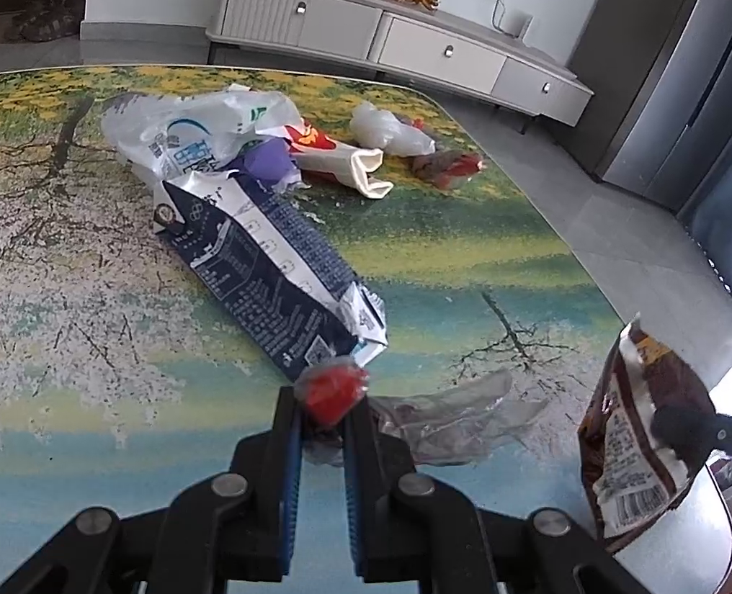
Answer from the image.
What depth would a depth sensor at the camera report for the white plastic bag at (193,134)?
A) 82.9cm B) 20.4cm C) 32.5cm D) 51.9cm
B) 20.4cm
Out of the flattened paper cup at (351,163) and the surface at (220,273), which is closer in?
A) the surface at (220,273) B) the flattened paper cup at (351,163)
A) the surface at (220,273)
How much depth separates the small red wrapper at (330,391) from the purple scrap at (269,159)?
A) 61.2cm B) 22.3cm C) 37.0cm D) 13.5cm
D) 13.5cm
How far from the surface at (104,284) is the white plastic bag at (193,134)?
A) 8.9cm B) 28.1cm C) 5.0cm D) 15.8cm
A) 8.9cm
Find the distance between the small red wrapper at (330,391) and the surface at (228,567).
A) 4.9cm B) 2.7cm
A) 4.9cm
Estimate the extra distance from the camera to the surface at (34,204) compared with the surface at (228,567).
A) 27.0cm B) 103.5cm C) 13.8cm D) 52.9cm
C) 13.8cm
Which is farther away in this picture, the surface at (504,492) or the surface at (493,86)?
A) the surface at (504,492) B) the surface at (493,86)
B) the surface at (493,86)
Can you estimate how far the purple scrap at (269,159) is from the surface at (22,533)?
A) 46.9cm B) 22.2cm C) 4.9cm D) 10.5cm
B) 22.2cm
